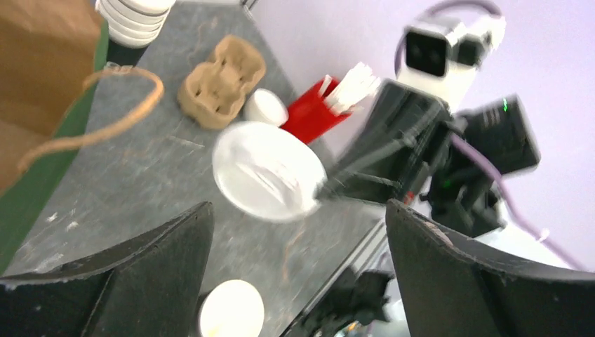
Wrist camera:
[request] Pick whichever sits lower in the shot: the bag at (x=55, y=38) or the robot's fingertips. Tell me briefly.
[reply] In the shot, the robot's fingertips appear lower than the bag at (x=55, y=38).
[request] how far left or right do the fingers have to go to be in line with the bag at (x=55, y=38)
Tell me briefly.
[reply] Looks like 22.1 cm to the left.
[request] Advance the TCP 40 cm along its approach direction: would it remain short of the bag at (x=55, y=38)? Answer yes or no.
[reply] no
